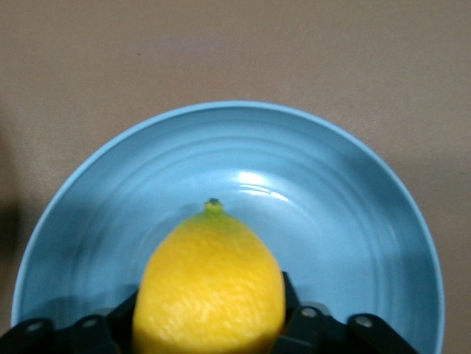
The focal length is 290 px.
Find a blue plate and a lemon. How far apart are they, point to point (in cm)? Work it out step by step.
Blue plate: at (341, 224), depth ≈ 15.0 cm
Lemon: at (211, 294), depth ≈ 9.5 cm
Offset in the image plane ≈ 6.5 cm
Depth offset = 15.0 - 9.5 = 5.5 cm
Distance = sqrt(offset in the image plane^2 + depth offset^2) = sqrt(6.5^2 + 5.5^2) = 8.5 cm
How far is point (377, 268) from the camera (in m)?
0.149
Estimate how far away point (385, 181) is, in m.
0.149
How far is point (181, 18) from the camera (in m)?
0.151
